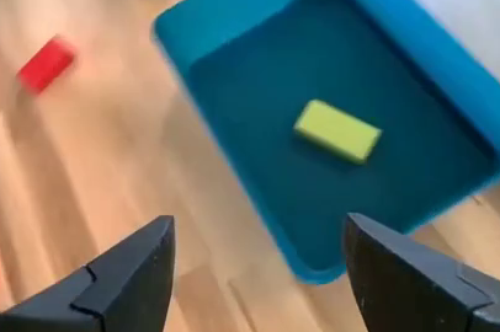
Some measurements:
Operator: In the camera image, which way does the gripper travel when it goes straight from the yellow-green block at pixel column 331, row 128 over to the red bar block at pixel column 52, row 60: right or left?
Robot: left
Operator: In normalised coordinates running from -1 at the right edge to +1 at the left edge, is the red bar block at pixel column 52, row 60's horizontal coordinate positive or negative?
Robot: positive
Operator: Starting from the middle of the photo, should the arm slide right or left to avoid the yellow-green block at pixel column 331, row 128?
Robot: left
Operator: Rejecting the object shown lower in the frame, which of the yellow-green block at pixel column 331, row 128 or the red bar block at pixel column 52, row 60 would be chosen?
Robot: the red bar block
